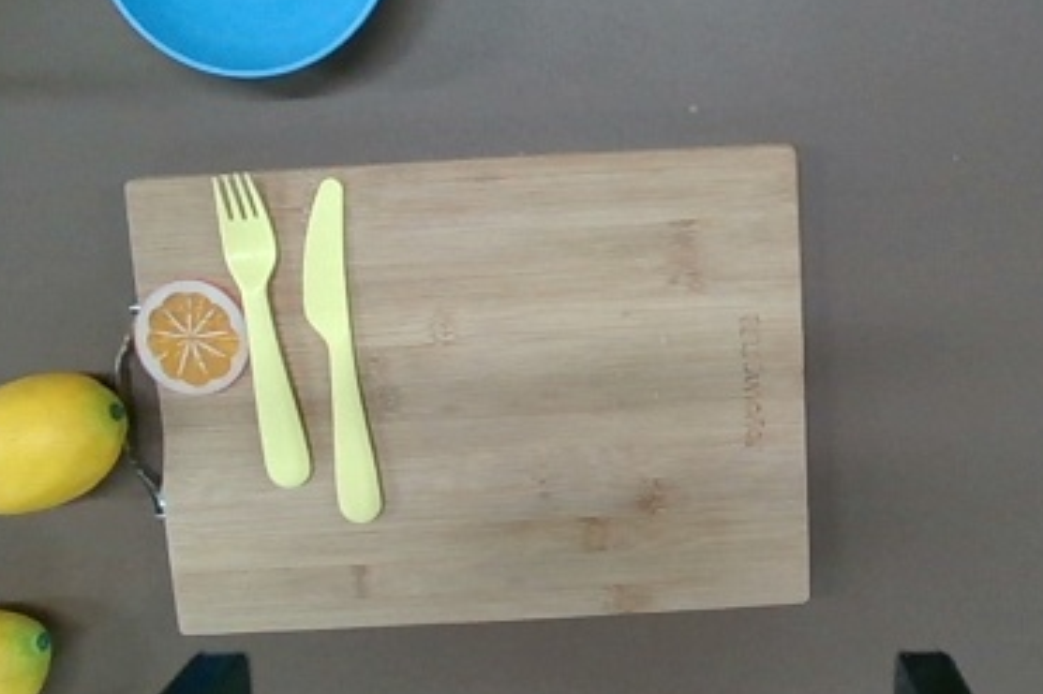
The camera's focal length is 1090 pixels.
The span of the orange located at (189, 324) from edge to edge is 5.5 centimeters.
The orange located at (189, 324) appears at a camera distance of 53.9 centimeters.
